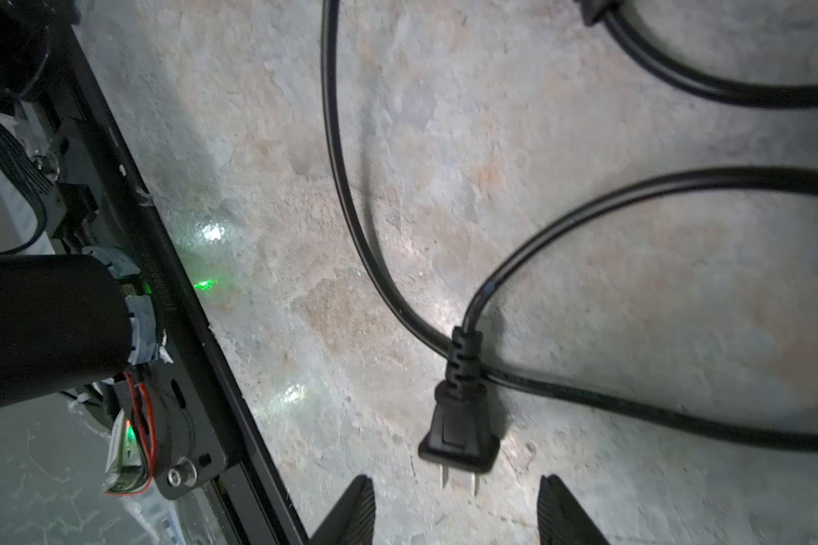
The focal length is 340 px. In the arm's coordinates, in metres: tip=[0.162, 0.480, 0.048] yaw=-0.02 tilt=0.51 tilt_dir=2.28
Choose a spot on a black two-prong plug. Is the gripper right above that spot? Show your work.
Black two-prong plug: pixel (462, 445)
Going straight down, the gripper lands at: (476, 451)
Offset right in the picture: about -0.005 m
Offset up in the picture: about 0.001 m
Picture right, in the arm's axes = (cos(yaw), sin(yaw)) = (cos(-0.02), sin(-0.02)) = (1.000, -0.020)
Picture up, in the arm's axes = (-sin(yaw), cos(yaw)) = (0.020, 1.000)
Move = offset right * picture right + offset up * picture up = -0.005 * (1.000, -0.020) + 0.001 * (0.020, 1.000) = (-0.005, 0.001) m
Target = tip + move = (0.162, 0.480) + (-0.005, 0.001) = (0.157, 0.481) m
Distance to move = sqrt((-0.005)^2 + 0.001^2) = 0.005 m
Lined up (within 0.02 m)? 0.005 < 0.02, so yes
